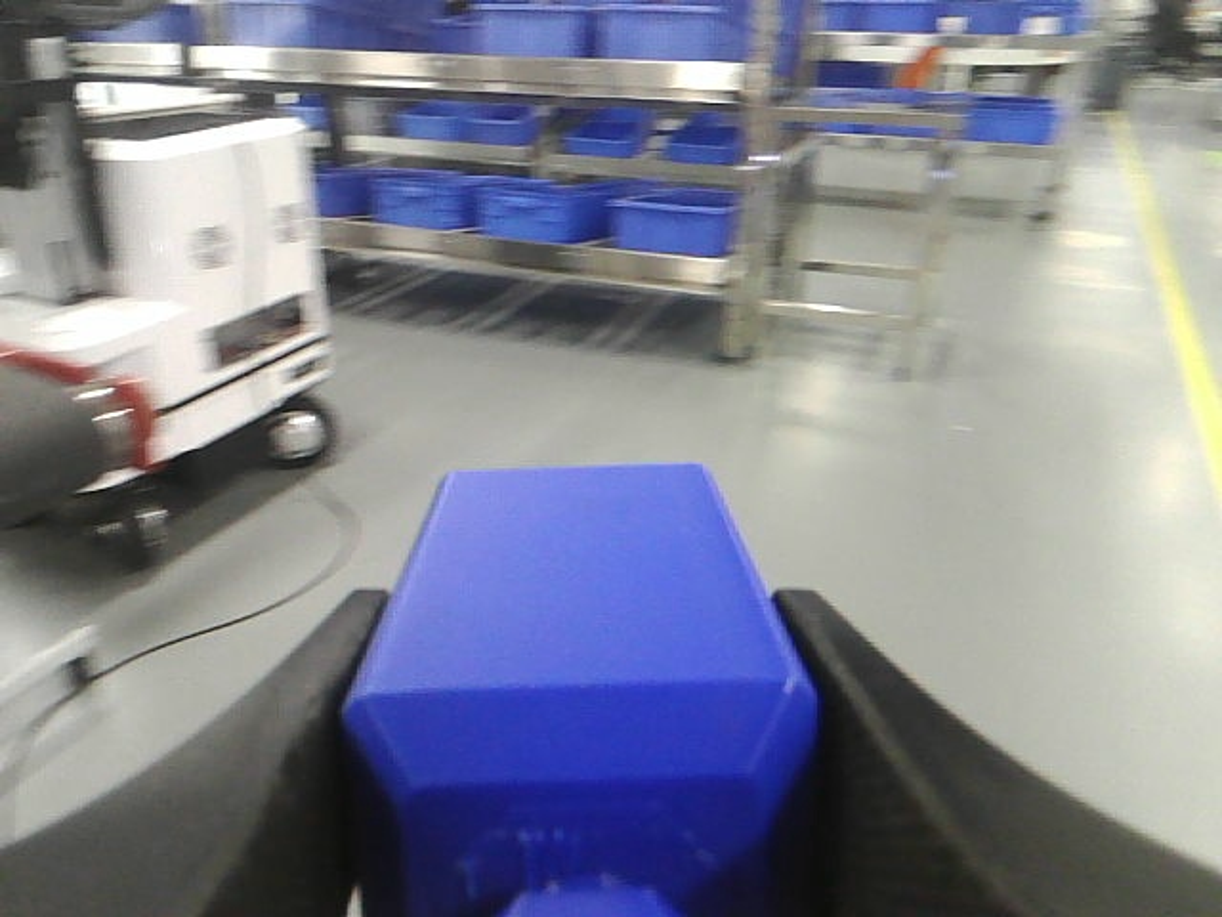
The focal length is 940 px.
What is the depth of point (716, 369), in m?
2.991
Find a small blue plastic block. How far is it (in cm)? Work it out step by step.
Position in the image: (579, 707)
Endpoints: (352, 690), (812, 690)
Size in the image = 812 - 352 = 460 px
Real size ≈ 4.6 cm
Depth = focal length · real size / size in the image = 940 · 4.6 / 460 = 9.4 cm
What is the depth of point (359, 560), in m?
1.986
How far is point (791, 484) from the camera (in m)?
2.297
